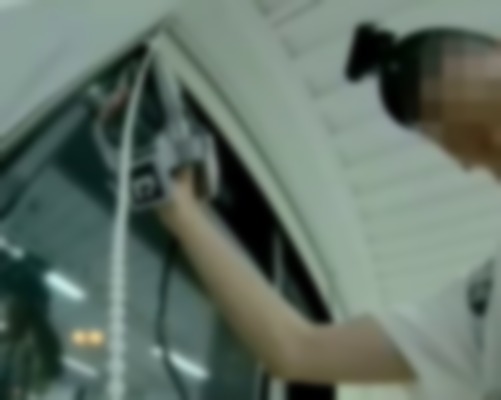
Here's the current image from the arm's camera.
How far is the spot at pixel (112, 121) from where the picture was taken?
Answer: Roughly 31.1 centimeters
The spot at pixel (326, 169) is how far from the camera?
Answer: Roughly 150.8 centimeters
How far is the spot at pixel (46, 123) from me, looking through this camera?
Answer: Roughly 37.5 centimeters
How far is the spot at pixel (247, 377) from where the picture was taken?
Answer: Roughly 65.4 centimeters
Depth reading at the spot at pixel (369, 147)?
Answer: Roughly 166.9 centimeters
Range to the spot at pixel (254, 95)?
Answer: Roughly 122.8 centimeters
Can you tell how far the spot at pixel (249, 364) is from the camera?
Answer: Roughly 68.4 centimeters
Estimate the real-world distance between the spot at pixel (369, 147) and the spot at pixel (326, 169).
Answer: Roughly 35.9 centimeters
